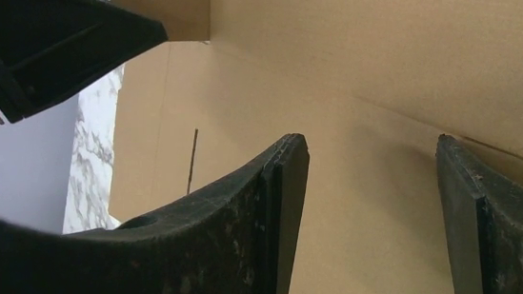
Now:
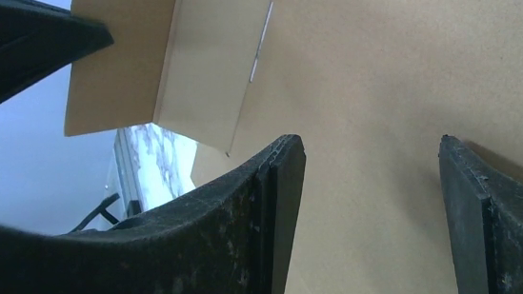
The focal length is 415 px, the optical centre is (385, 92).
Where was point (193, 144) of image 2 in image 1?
hidden
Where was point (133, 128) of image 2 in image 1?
hidden
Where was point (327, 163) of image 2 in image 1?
hidden
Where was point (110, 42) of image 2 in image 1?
moved
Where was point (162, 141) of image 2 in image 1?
hidden
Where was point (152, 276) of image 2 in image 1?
on the gripper
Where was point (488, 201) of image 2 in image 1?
on the gripper
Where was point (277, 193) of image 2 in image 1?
on the gripper
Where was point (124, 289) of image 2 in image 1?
on the gripper
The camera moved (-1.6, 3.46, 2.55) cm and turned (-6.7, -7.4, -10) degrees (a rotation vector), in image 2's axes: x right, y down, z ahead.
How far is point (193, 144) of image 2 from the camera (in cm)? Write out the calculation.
In image 1: hidden, so can't triangulate
Depth by eye ≈ 38.3 cm
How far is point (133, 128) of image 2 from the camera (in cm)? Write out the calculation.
In image 1: hidden, so can't triangulate
Depth by eye ≈ 58.5 cm
